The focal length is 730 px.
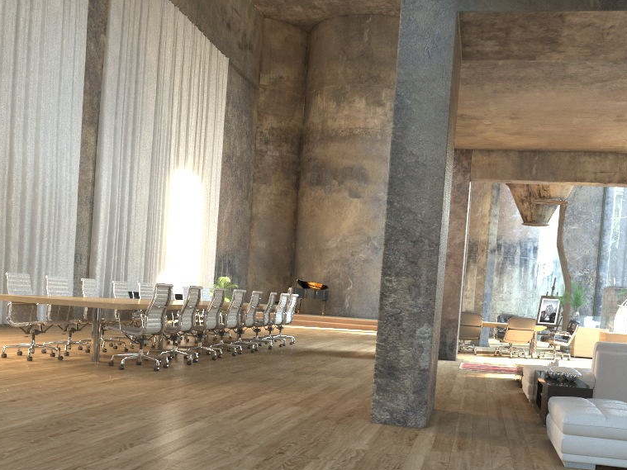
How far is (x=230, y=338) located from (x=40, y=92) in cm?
610

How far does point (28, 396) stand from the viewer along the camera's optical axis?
587 cm

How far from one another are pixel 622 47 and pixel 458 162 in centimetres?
710

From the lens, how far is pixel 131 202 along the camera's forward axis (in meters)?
18.6

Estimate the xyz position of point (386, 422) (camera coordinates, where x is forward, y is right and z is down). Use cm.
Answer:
(569, 59, 150)

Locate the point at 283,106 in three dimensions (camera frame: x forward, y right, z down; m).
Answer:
(29.41, -1.15, -4.94)

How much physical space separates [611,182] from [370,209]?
14973 mm

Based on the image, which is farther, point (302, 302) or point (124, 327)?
point (302, 302)

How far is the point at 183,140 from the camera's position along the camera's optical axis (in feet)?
71.3

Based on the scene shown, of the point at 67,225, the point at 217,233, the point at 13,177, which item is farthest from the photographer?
the point at 217,233

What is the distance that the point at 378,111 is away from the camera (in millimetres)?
27782

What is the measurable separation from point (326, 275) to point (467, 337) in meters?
12.6

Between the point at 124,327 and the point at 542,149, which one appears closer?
the point at 124,327

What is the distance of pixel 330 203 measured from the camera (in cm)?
2784

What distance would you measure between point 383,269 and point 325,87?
23.5 meters

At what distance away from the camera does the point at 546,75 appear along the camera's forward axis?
29.8 ft

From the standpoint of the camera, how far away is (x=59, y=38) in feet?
50.9

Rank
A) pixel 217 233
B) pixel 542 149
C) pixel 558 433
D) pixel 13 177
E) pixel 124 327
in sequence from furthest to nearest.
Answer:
pixel 217 233
pixel 13 177
pixel 542 149
pixel 124 327
pixel 558 433

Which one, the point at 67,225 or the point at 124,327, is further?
the point at 67,225

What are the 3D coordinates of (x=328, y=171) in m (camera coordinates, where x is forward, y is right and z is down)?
(28.05, 0.57, -2.36)

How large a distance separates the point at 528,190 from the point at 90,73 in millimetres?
12458

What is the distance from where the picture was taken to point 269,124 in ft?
95.4

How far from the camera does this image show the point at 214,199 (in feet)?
79.6
